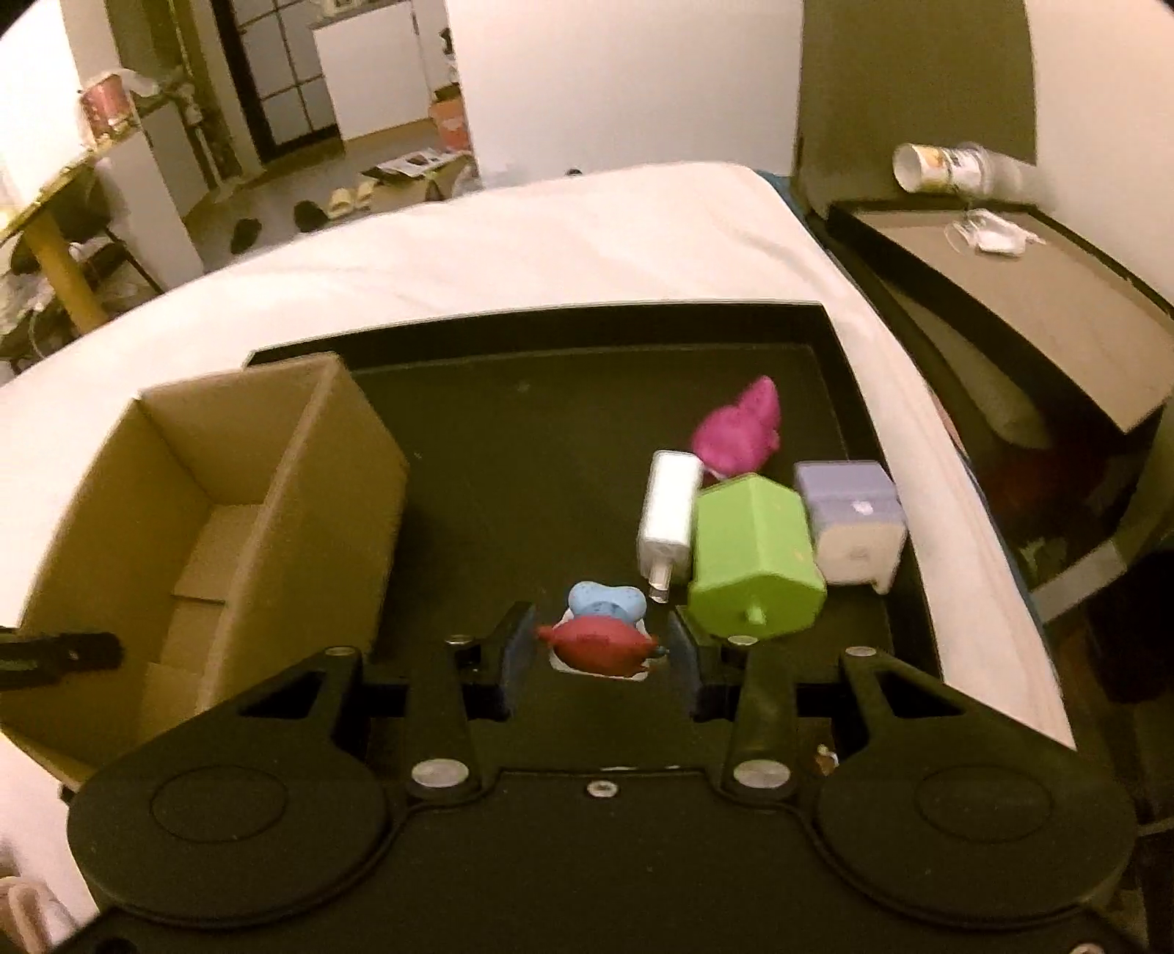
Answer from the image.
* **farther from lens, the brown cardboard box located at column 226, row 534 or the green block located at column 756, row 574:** brown cardboard box
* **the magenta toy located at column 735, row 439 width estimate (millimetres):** 33
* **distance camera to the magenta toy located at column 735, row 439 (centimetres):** 25
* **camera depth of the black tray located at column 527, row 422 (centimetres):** 32
